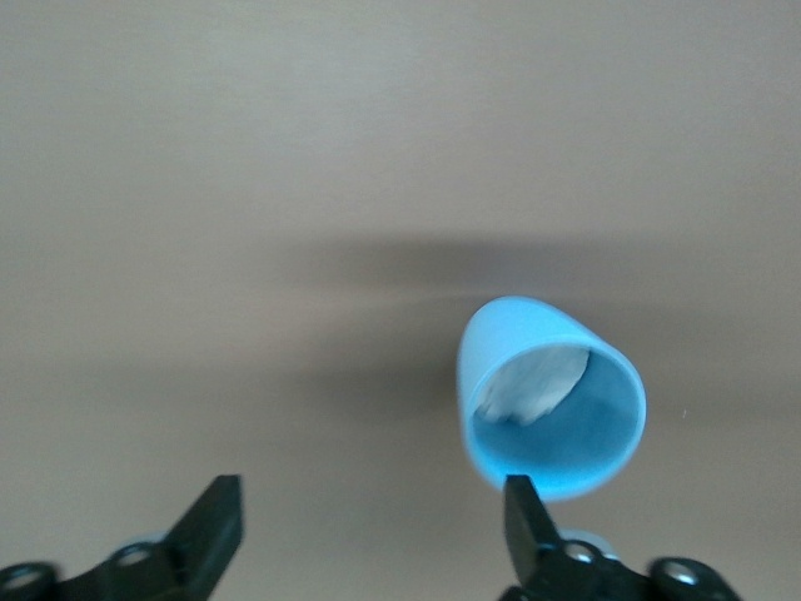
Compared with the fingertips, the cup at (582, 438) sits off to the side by 0.10 meters right.
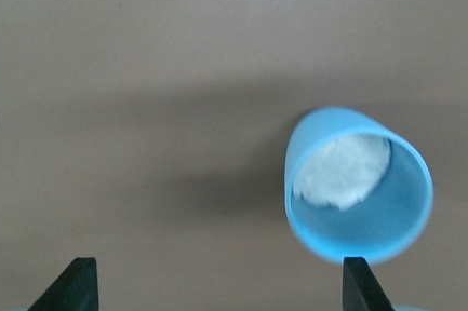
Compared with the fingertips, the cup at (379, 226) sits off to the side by 0.09 meters right.
